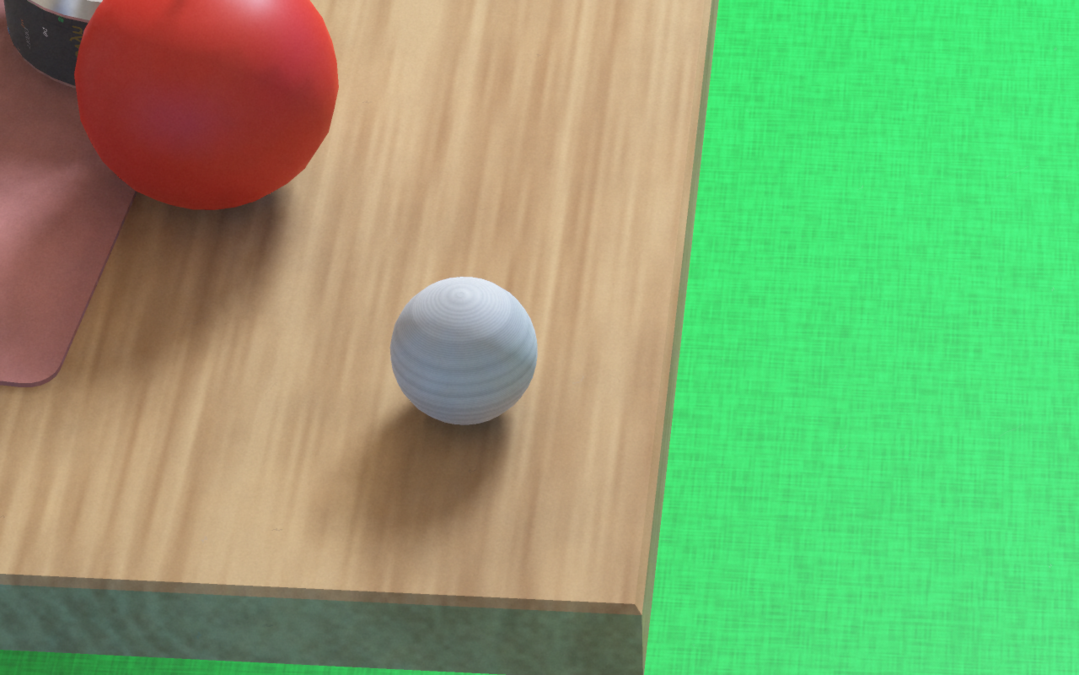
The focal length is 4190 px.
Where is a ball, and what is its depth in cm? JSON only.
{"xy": [464, 350], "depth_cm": 111.3}
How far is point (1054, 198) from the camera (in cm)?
221.7
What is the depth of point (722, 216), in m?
2.214
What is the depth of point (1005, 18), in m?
2.338
